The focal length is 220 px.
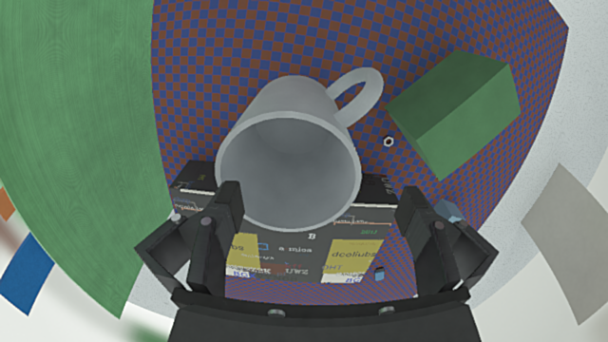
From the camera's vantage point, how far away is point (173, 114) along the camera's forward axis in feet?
0.630

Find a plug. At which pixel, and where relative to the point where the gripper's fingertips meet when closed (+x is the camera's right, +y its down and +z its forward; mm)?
[379,274], offset (122, 164, 225)

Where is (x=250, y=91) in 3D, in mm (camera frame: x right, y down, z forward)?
(-47, -70, 183)

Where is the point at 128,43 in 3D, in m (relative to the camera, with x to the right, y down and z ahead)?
(-0.491, -0.358, 0.405)

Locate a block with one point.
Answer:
(456,109)

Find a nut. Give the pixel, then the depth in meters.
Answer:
(389, 142), 0.207 meters

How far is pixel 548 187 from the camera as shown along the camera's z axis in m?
1.194

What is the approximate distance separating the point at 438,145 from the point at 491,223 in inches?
84.79

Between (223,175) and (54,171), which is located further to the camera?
(54,171)

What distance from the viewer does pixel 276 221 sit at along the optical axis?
140mm

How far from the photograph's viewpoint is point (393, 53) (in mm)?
162

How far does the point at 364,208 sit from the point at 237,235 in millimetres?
128

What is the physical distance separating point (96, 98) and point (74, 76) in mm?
97

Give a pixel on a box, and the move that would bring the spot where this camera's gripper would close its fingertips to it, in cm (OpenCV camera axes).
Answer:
(302,250), offset (-1.1, 6.9, 11.0)

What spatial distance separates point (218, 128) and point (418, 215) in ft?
0.611

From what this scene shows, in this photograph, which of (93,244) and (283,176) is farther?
(93,244)

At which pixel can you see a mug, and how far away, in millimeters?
[297,153], 214 millimeters

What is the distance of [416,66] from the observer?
6.55 inches

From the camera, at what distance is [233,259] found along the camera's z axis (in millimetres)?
240

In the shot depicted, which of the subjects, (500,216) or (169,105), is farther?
(500,216)

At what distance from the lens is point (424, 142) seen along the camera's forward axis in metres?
0.132

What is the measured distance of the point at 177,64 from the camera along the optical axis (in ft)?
0.538
